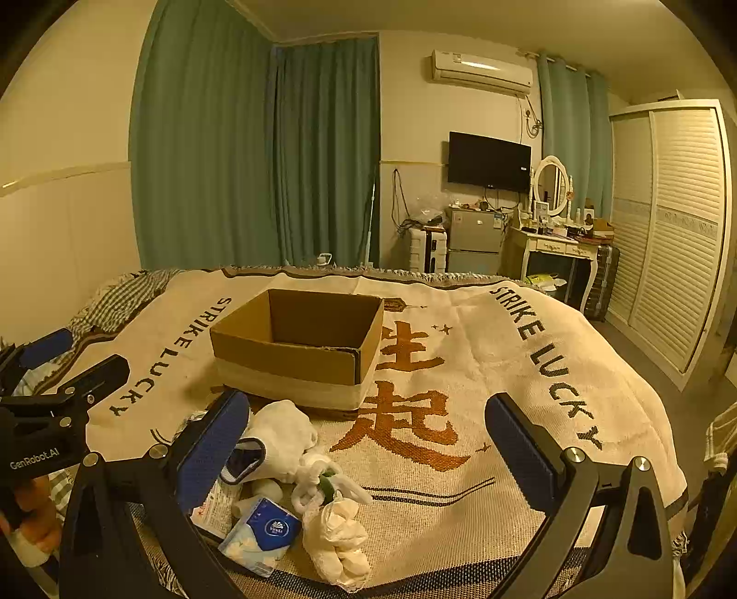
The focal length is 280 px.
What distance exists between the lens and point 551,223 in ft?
6.079

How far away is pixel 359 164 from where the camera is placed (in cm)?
213.0

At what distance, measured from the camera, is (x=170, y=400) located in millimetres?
372

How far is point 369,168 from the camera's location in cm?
215.3

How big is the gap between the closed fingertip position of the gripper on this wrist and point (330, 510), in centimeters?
14.2

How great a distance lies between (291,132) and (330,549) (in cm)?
260.5

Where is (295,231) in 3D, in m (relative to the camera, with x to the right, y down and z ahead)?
(-0.627, -0.691, 2.376)

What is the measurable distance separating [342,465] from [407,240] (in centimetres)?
187.5

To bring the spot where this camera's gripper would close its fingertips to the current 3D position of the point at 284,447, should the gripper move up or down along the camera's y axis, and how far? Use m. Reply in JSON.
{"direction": "down", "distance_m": 0.098}

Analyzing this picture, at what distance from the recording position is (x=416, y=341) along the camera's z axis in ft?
1.762

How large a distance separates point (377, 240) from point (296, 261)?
74.7 centimetres

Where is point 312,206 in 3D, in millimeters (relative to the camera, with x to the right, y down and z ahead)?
(-476, -890, 2300)

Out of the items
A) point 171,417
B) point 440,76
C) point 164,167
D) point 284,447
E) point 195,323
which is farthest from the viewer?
point 440,76

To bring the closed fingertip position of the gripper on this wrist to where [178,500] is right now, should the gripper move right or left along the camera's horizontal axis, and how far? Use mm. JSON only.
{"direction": "left", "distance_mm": 52}

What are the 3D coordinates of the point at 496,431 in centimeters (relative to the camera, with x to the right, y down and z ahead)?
(5.0, 4.7, 9.5)

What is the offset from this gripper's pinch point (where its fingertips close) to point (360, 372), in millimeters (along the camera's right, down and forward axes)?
(-9, 38, 201)

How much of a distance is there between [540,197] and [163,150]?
2.616m

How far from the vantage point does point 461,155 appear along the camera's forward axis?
1.912m

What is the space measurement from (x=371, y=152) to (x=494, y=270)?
4.450 feet

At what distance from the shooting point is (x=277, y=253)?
2438mm

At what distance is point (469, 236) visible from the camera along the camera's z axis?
1.875 metres

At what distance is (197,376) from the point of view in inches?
17.07

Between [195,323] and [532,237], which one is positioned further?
[532,237]

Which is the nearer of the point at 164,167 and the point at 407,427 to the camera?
the point at 407,427

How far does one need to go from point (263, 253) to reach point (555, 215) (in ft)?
8.083

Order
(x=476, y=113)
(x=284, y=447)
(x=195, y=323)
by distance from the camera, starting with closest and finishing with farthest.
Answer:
(x=284, y=447) < (x=195, y=323) < (x=476, y=113)
